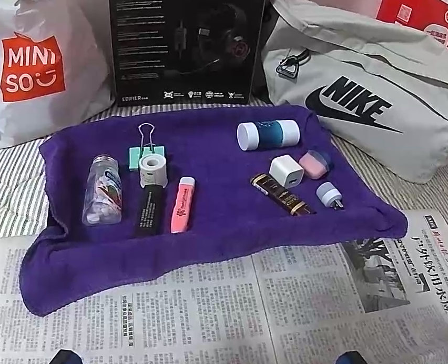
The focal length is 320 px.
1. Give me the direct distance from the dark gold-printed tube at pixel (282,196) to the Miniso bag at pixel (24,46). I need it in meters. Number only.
0.348
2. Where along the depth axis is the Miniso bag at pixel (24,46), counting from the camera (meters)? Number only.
0.309
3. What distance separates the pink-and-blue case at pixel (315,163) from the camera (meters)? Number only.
0.374
